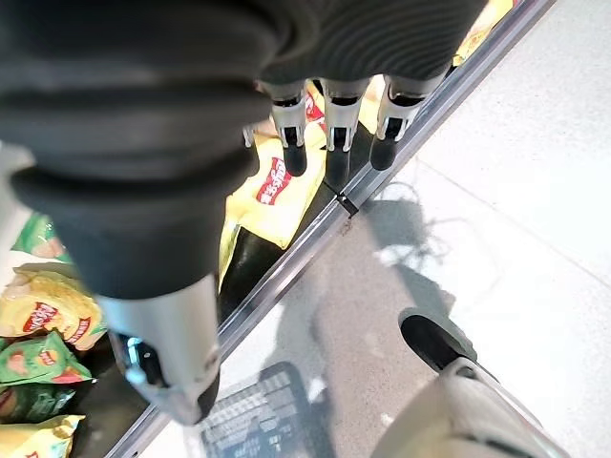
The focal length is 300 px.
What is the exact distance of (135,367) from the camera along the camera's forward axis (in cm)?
7.9

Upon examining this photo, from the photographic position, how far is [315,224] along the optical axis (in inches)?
23.45

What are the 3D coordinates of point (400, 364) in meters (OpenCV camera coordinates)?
(0.219, 0.243, 0.604)

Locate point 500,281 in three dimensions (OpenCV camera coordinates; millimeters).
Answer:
(399, 71, 576)

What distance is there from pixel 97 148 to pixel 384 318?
632mm

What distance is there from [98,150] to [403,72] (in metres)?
0.086

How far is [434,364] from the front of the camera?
51.9 centimetres

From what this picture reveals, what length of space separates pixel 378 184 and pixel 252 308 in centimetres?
35.1

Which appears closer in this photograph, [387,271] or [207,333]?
[207,333]

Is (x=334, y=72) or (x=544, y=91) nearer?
(x=334, y=72)

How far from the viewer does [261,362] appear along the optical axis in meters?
0.658

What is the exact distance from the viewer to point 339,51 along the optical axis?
82 mm

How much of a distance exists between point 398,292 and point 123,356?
599mm

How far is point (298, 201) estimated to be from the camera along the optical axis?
1.717 ft

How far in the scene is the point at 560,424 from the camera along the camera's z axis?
0.538 metres

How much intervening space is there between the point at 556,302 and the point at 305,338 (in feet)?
1.559

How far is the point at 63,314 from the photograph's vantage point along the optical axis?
544 mm

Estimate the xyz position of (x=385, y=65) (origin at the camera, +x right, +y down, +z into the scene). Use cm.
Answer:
(2.8, -5.3, 9.1)

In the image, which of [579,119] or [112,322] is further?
[579,119]

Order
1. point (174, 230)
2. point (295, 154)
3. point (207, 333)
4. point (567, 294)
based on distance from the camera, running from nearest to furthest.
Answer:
point (174, 230), point (207, 333), point (295, 154), point (567, 294)

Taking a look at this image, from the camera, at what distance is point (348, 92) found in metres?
0.141

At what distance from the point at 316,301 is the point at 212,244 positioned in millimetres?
585

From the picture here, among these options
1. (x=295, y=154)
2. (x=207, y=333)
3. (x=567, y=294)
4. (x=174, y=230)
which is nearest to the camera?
(x=174, y=230)
